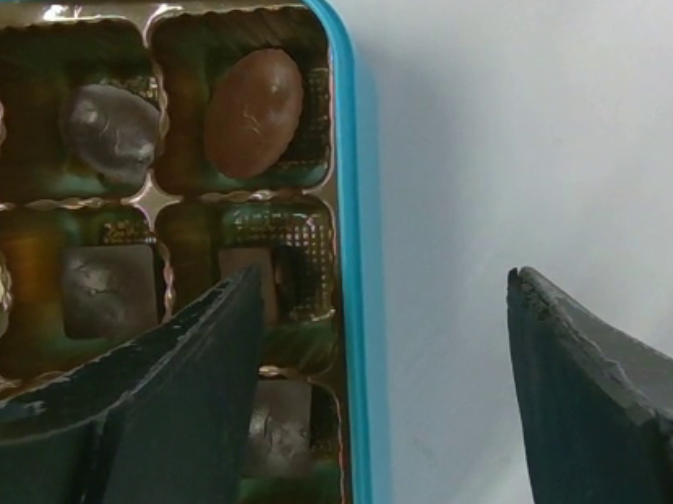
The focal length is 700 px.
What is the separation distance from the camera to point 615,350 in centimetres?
9.5

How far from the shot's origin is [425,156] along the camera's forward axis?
206 mm

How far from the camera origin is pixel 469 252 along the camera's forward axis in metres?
0.206

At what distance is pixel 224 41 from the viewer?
0.179 m

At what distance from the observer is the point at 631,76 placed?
0.195 metres

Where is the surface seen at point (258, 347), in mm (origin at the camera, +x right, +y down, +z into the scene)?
(-15, 19, 146)

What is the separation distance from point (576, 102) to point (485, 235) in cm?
4.7

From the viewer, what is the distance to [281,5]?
15.5 centimetres

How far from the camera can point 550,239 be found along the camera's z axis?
0.202 metres

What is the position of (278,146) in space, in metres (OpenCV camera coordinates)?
(-0.015, -0.029, 0.189)

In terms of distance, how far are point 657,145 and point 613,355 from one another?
12.5cm

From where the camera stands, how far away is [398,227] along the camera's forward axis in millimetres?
209

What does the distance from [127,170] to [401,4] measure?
9.2 centimetres

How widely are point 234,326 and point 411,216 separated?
0.314 feet

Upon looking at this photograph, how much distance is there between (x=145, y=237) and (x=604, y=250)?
13.0 cm

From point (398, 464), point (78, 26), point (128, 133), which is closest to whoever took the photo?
point (78, 26)

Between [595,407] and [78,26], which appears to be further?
[78,26]

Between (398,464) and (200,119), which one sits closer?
(200,119)

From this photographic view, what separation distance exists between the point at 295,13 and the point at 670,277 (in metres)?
0.130

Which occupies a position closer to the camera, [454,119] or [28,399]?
[28,399]

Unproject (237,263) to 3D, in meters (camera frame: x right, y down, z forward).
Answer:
(-0.026, 0.003, 0.192)

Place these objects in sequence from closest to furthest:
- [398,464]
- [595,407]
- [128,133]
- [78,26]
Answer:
[595,407]
[78,26]
[128,133]
[398,464]

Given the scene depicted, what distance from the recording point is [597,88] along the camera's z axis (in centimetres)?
19.7
